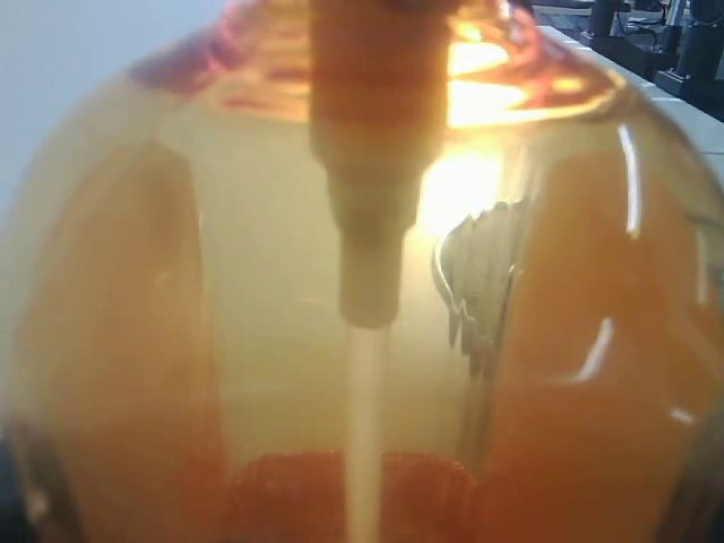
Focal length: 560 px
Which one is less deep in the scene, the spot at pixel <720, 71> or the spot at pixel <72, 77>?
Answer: the spot at pixel <72, 77>
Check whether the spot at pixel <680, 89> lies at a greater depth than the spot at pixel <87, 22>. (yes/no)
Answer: yes
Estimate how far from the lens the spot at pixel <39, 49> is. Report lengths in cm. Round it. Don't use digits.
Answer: thirty-four centimetres
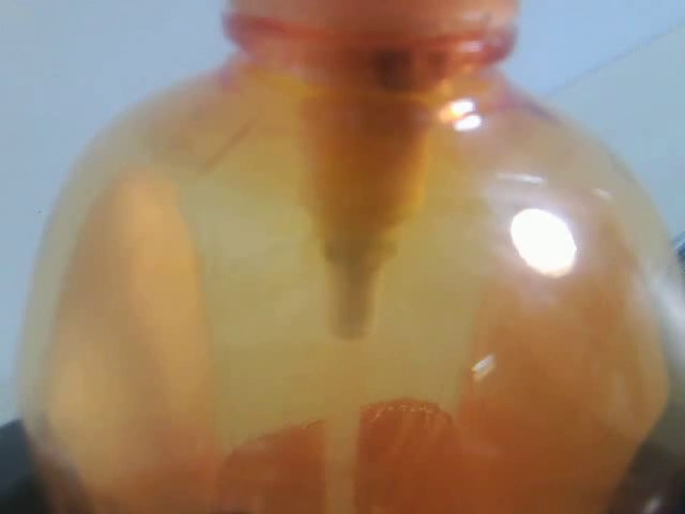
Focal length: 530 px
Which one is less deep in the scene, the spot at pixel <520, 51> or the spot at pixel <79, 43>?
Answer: the spot at pixel <79, 43>
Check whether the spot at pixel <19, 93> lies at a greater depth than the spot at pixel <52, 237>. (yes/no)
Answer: no
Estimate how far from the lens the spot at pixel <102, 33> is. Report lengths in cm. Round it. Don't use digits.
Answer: thirty-two centimetres
